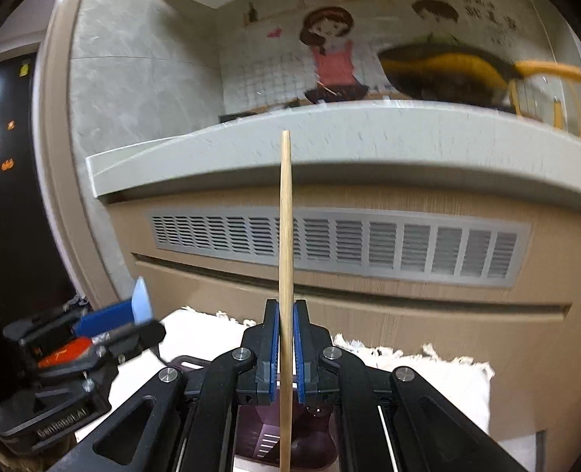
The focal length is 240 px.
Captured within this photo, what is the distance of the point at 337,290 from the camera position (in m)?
0.315

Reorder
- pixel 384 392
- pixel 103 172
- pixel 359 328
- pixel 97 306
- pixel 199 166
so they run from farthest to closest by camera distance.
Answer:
pixel 97 306 → pixel 103 172 → pixel 359 328 → pixel 199 166 → pixel 384 392

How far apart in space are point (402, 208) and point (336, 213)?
7.1cm

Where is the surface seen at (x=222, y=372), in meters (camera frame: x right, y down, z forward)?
(-0.022, 0.044, 0.066)

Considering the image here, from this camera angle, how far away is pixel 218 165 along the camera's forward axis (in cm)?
26.1

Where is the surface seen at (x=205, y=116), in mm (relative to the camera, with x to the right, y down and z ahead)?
(-307, -439, 759)

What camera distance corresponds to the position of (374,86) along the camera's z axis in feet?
2.023

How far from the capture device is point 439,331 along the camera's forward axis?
255 mm

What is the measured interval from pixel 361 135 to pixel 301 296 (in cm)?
23.1

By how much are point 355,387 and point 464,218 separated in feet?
0.716

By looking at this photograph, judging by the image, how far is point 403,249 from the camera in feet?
0.779

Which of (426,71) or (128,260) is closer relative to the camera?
(426,71)

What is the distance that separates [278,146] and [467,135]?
179 mm

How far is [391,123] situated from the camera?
17.4 cm

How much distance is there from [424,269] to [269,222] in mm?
192

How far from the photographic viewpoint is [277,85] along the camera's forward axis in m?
0.734

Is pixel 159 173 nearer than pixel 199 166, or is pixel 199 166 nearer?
pixel 199 166

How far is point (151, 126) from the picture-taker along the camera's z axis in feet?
1.839

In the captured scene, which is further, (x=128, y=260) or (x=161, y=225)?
(x=128, y=260)

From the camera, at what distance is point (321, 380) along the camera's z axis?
2.74 inches

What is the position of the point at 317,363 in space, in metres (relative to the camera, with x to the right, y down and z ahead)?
(0.010, 0.046, 0.076)

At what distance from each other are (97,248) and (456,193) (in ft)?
2.270

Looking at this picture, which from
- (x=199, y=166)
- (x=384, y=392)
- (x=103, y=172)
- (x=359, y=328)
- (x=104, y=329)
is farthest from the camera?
(x=103, y=172)
